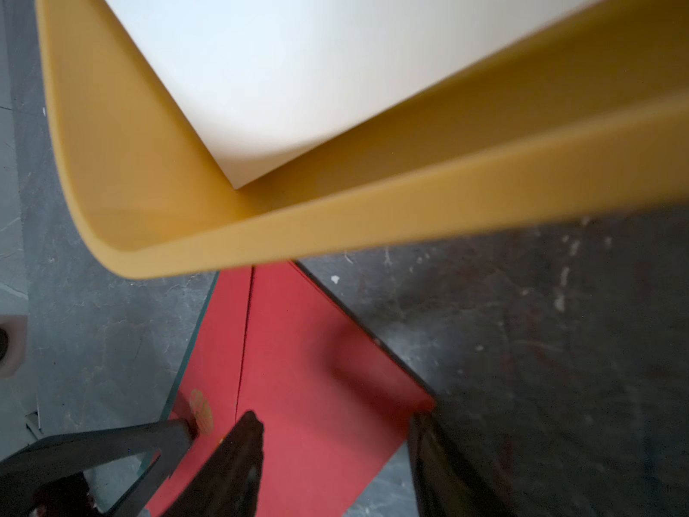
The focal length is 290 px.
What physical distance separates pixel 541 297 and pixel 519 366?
0.062 ft

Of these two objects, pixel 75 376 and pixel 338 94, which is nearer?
pixel 338 94

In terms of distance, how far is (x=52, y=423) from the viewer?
0.35 metres

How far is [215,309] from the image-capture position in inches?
6.00

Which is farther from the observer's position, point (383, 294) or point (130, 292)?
point (130, 292)

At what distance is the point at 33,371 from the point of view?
15.23 inches

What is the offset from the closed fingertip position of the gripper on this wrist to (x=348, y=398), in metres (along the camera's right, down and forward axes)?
(0.002, -0.001, 0.016)

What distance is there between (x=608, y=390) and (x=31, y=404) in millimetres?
681

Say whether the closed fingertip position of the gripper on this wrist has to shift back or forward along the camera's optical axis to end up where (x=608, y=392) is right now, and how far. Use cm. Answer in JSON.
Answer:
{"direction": "back", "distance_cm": 2.4}

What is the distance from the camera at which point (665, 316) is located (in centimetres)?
6.5

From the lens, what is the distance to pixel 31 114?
323 mm

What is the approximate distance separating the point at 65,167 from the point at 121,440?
5.45 inches

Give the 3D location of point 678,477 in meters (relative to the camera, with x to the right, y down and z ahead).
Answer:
(0.074, 0.045, 0.065)

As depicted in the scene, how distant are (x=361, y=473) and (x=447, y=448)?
4.7 centimetres

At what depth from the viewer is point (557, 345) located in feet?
0.25

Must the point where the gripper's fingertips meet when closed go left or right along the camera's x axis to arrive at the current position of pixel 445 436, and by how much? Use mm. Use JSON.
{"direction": "right", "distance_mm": 32}

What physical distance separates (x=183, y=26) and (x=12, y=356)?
0.19m

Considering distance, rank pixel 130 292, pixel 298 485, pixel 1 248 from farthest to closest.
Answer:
pixel 1 248, pixel 130 292, pixel 298 485

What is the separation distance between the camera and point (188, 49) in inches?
3.10

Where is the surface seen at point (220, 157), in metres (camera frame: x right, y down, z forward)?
(-0.042, -0.032, 0.098)

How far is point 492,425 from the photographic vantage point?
85 mm

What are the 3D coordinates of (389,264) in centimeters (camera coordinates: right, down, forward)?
(1.5, 0.2, 9.9)

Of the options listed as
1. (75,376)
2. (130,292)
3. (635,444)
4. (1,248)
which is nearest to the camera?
(635,444)

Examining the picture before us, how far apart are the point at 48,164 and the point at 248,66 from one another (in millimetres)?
365

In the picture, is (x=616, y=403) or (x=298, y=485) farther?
(x=298, y=485)

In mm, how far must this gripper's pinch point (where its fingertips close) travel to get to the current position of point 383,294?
42

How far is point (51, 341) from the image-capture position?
33.1cm
